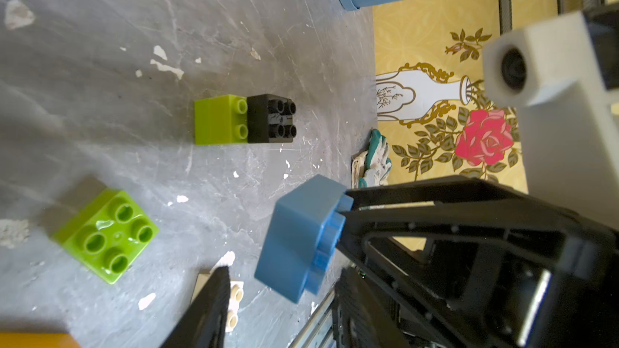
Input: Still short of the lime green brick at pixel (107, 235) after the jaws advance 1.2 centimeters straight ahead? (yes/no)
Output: yes
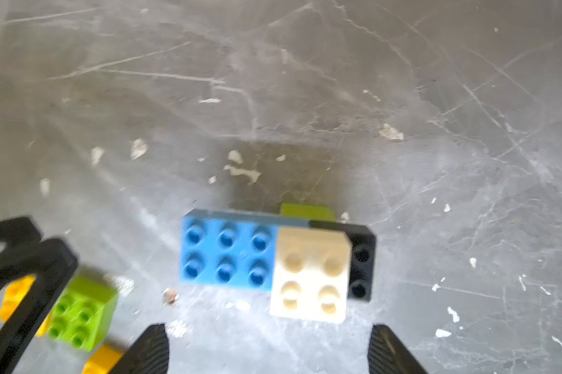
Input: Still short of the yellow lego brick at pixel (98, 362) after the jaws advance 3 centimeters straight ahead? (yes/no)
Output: yes
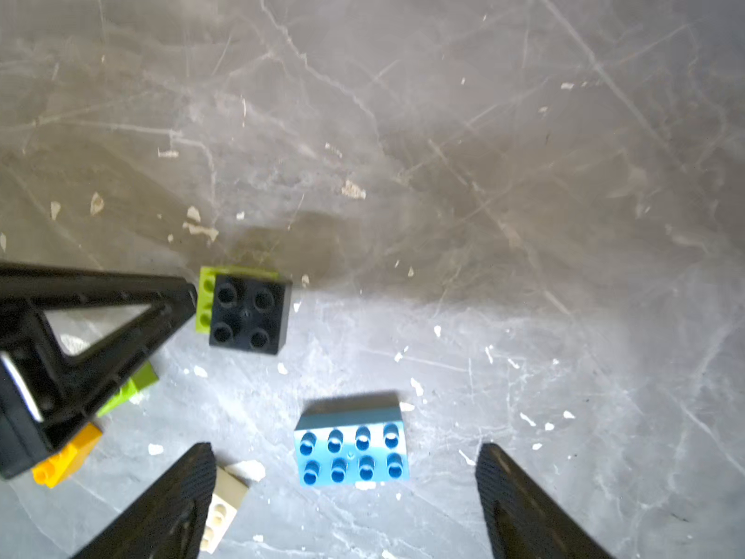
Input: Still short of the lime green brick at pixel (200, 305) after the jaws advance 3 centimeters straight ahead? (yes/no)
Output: yes
